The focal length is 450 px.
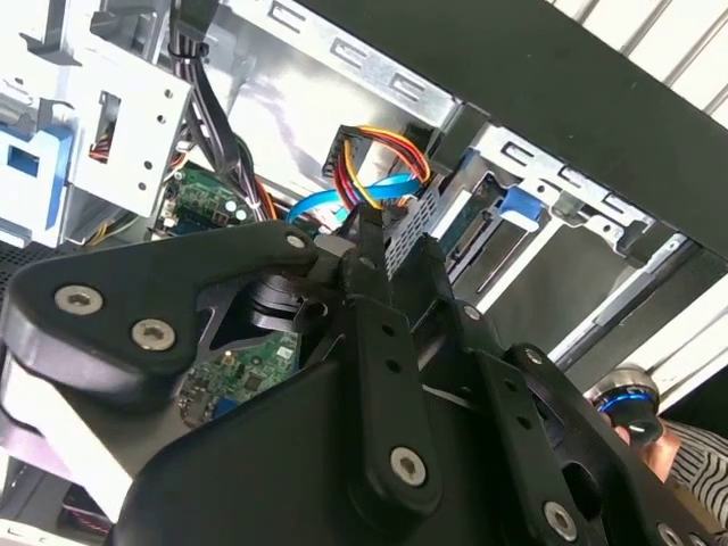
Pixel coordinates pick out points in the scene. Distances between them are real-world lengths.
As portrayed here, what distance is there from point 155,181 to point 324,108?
6.77 inches

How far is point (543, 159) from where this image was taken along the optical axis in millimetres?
163

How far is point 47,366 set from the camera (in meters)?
0.063

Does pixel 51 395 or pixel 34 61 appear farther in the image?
pixel 34 61

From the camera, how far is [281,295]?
0.106 meters

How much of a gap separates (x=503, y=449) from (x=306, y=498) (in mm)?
36

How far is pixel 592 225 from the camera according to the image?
189 millimetres

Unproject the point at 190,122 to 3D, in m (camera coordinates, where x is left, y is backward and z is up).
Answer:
(0.083, -0.217, 0.072)

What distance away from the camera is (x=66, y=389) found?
6.4cm

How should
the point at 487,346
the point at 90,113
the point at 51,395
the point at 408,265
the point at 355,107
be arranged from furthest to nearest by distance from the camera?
the point at 355,107
the point at 90,113
the point at 408,265
the point at 487,346
the point at 51,395

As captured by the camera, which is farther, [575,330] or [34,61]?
[575,330]

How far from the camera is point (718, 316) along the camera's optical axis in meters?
0.409

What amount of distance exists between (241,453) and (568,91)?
0.145 m

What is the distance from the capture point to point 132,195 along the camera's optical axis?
18.3 centimetres

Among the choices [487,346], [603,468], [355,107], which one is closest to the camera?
[603,468]

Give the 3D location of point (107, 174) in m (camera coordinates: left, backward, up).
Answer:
(0.101, -0.178, 0.038)

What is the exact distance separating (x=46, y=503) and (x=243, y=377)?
177 mm

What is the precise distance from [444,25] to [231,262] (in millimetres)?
100

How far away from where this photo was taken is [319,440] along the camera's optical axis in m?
0.069

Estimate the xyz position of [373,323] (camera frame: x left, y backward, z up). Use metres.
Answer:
(-0.002, -0.090, -0.010)

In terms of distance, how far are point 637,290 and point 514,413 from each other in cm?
14.2

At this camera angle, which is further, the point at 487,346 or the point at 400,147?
the point at 400,147

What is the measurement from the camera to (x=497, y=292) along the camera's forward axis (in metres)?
0.213
